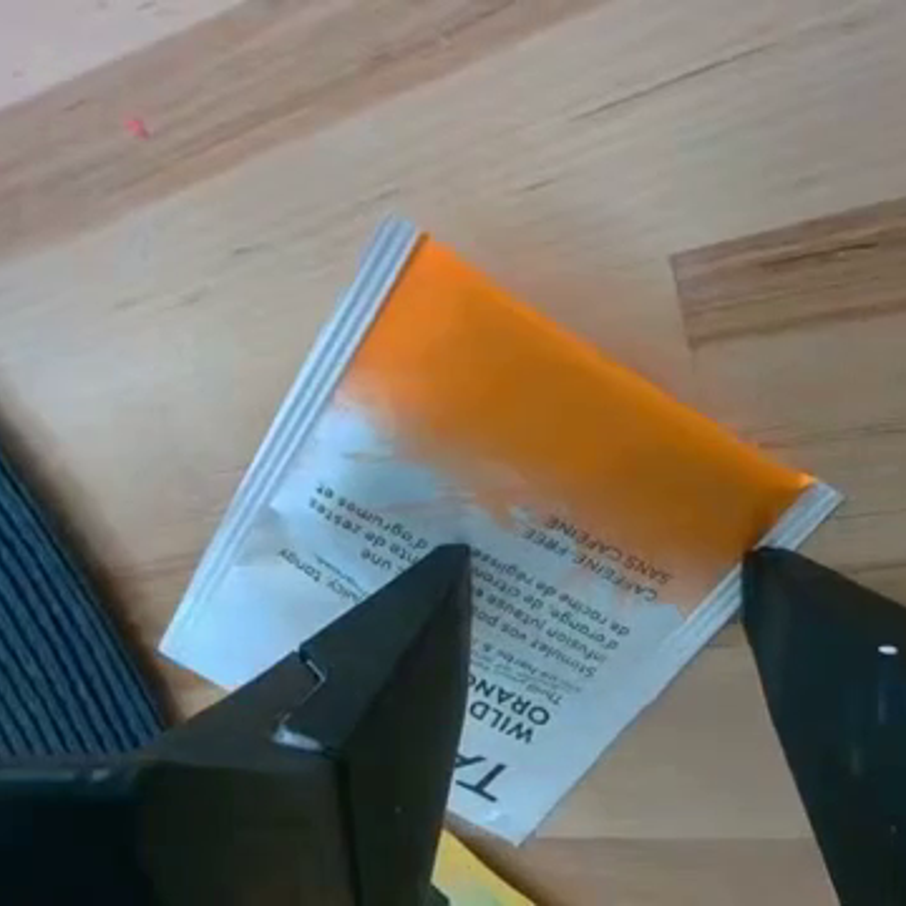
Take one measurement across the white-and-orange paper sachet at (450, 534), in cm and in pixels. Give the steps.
Physical size ≈ 6.7 cm
Opposite edges: (269, 431), (682, 667)
Apparent size = √((682 - 269)² + (667 - 431)²) = 476 px
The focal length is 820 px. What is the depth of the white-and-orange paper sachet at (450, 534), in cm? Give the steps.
Depth = focal length × physical size / apparent size = 820 × 6.7 / 476 = 11.5 cm
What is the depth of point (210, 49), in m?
0.10
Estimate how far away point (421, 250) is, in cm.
10.4
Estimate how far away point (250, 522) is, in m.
0.12
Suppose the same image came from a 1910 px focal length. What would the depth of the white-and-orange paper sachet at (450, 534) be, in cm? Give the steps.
Depth = focal length × physical size / apparent size = 1910 × 6.7 / 476 = 26.9 cm
